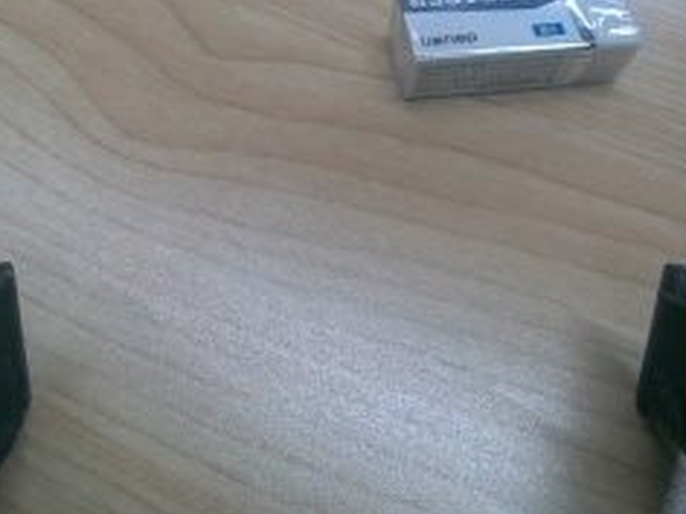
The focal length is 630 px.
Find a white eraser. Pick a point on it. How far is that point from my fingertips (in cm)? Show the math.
Where the fingertips would meet: at (324, 297), depth ≈ 11.2 cm
White eraser: at (518, 36), depth ≈ 11.4 cm
Forward = object depth - fingertip depth = 11.4 - 11.2 = 0.2 cm
Right of the fingertips ≈ 3.6 cm
Down from the fingertips ≈ -4.7 cm
Straight-line distance = sqrt(forward^2 + right^2 + down^2) = sqrt(0.2^2 + 3.6^2 + (-4.7)^2) = 5.9 cm
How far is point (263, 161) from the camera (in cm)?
11.5
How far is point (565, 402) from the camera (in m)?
0.096
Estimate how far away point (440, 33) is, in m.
0.114
